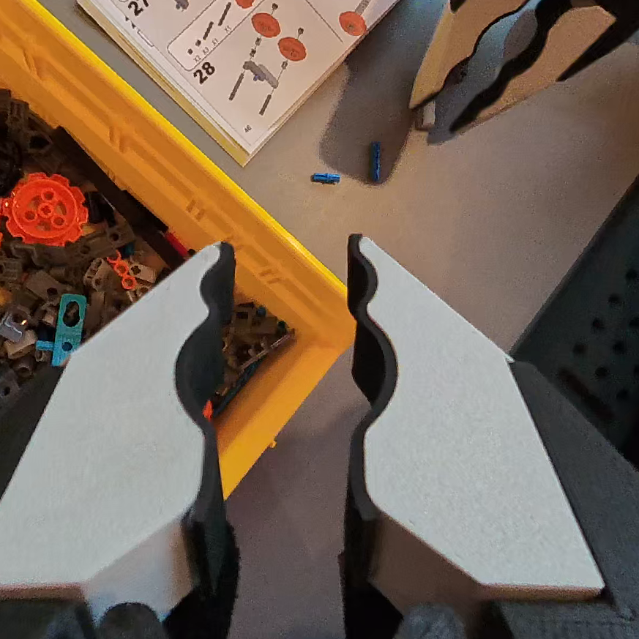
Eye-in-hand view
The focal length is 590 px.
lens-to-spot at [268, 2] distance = 330 mm
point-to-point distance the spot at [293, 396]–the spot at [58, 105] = 179 mm
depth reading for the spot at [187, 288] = 112 mm
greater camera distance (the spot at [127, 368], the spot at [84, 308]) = the spot at [84, 308]
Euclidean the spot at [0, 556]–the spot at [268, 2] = 337 mm
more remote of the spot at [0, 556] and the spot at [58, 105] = the spot at [58, 105]
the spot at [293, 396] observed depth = 298 mm
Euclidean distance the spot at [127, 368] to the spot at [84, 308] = 207 mm
